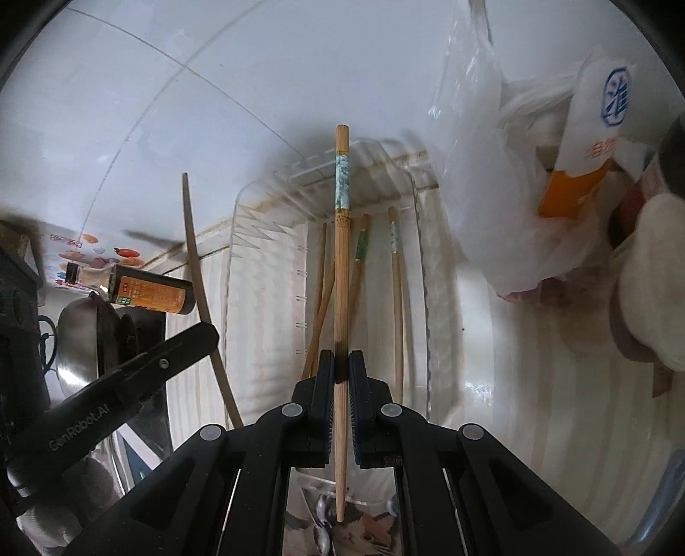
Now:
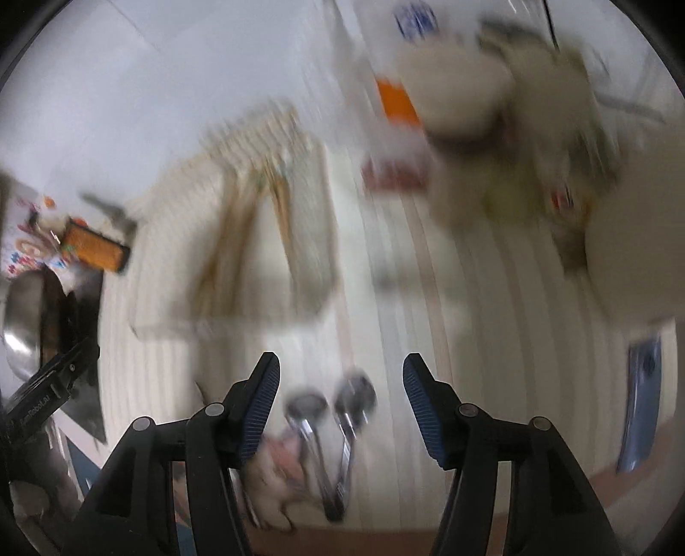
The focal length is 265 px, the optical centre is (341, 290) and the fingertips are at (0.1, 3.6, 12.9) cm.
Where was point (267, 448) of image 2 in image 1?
[361, 520]
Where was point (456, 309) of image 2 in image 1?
[560, 428]
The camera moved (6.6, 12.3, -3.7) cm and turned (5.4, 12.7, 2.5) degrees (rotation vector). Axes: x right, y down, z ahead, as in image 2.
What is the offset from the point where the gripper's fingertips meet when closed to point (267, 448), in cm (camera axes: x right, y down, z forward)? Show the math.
Same point in image 1: (361, 520)
Lens distortion: too large to triangulate
Depth by eye ≈ 23.3 cm
Right of the camera ≈ -7.6 cm
Down from the camera ≈ 16.5 cm
Offset = (right, down, depth) - fingertips = (-7.6, 16.5, 23.3) - (0.1, 3.6, 12.9) = (-7.7, 12.9, 10.4) cm
Between the fingers? no
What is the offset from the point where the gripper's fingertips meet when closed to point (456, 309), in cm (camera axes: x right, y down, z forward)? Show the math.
Same point in image 1: (560, 428)
Lens distortion: too large to triangulate
Depth by eye ≈ 21.7 cm
Right of the camera ≈ 10.1 cm
Down from the camera ≈ 1.6 cm
Offset = (right, down, depth) - fingertips = (10.1, 1.6, 21.7) - (0.1, 3.6, 12.9) = (10.0, -2.0, 8.8) cm
Between the fingers? no
